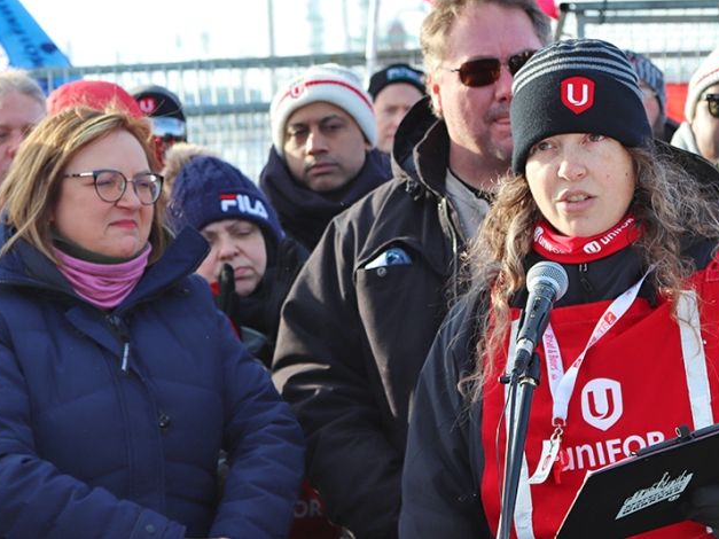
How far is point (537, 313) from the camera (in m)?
2.789
